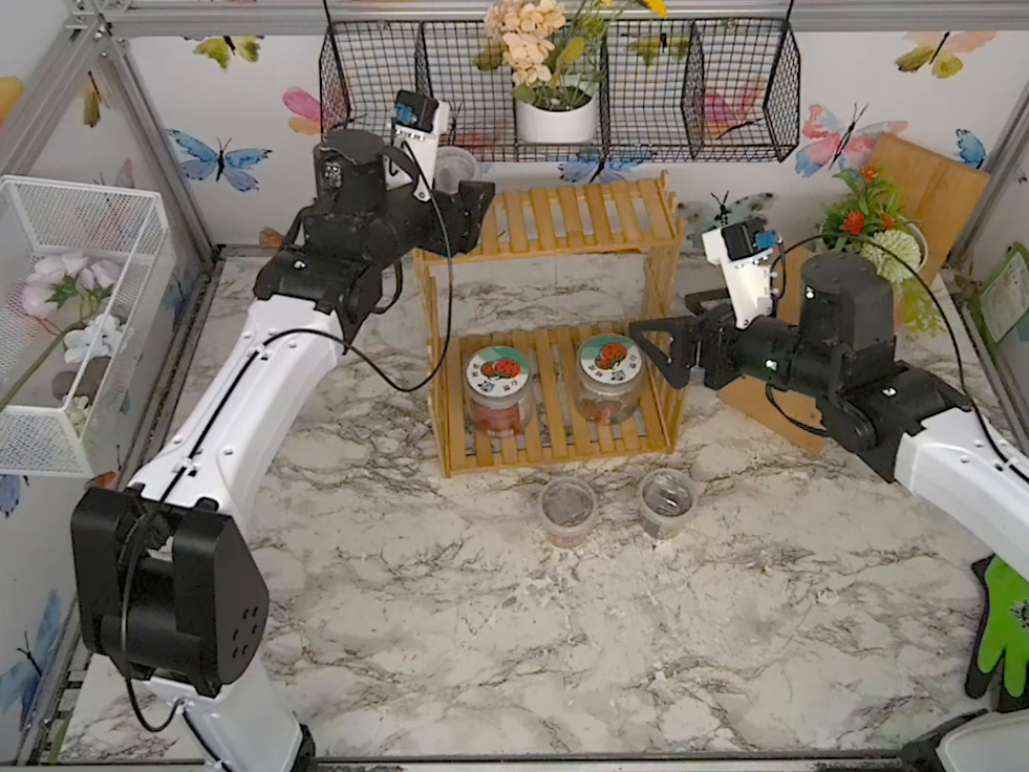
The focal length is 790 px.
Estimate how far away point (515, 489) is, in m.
0.97
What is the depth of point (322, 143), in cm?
63.0
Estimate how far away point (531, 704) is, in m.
0.82
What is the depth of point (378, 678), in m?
0.84
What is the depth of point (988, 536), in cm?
52.7
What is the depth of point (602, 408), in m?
0.99
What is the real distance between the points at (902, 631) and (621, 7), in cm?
76.2
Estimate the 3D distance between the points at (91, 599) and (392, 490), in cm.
51.6
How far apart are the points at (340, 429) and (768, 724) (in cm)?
60.8
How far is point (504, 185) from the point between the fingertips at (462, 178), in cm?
4.4
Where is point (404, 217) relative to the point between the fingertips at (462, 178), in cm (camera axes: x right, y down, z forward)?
-3.9, 5.7, -12.0
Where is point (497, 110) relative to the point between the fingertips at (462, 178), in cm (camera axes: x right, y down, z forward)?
3.1, -10.0, 10.7
